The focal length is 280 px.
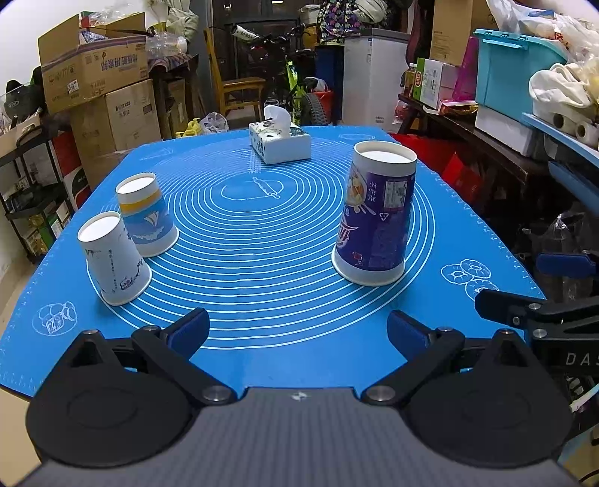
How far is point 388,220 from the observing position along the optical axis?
22.6 cm

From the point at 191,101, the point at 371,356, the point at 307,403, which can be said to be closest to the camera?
the point at 307,403

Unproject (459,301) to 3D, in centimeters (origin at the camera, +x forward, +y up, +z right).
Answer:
(24.5, -5.7, 16.1)

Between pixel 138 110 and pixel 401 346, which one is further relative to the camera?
pixel 138 110

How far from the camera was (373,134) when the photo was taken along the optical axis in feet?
2.125

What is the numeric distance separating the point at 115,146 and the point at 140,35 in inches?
22.71

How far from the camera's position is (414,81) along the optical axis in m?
1.073

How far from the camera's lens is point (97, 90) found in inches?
27.82

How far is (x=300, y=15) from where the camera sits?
224.4cm

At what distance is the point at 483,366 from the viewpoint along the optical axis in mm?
62

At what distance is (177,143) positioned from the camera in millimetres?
629

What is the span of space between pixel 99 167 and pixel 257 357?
1175 mm

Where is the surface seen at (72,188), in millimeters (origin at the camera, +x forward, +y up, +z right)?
(921, 248, -1012)

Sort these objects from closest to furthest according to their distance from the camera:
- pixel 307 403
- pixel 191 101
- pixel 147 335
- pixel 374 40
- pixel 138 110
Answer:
pixel 307 403, pixel 147 335, pixel 138 110, pixel 374 40, pixel 191 101

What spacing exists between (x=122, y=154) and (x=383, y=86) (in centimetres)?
137.6

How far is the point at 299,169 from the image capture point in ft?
1.554

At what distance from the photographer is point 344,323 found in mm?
233

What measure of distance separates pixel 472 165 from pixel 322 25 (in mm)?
1646

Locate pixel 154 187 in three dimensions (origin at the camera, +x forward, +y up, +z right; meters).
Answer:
(0.276, 0.064, -0.162)

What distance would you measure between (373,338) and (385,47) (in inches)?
61.79

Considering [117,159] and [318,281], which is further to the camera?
[117,159]

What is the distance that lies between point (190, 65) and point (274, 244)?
1.851 metres
